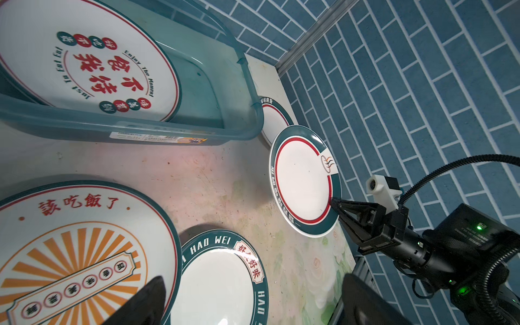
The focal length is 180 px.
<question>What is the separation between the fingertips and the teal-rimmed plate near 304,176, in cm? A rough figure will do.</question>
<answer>About 24 centimetres</answer>
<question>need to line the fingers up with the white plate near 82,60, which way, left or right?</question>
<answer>Left</answer>
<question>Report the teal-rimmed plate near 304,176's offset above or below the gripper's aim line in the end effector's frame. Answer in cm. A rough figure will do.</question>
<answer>6 centimetres down</answer>
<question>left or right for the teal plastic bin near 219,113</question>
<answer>Left</answer>
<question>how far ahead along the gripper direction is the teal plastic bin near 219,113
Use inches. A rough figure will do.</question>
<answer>About 14 inches</answer>
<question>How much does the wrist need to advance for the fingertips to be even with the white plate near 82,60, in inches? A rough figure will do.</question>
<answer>About 8 inches</answer>
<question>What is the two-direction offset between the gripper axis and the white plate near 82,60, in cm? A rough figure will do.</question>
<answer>23 centimetres left, 11 centimetres up</answer>
